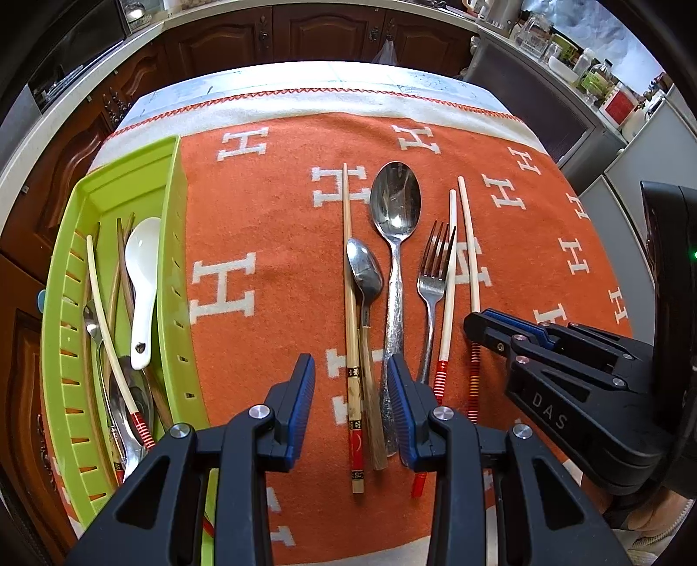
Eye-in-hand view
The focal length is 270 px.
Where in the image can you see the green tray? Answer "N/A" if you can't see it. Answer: x=178, y=270
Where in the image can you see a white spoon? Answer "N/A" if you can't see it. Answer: x=142, y=261
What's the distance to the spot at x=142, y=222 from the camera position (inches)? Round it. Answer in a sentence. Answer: The depth is 6 inches.
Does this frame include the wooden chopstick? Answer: yes
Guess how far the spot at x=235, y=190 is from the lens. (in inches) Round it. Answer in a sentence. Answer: I'd estimate 8 inches.
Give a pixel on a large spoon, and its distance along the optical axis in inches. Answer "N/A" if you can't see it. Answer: x=395, y=209, 7 inches
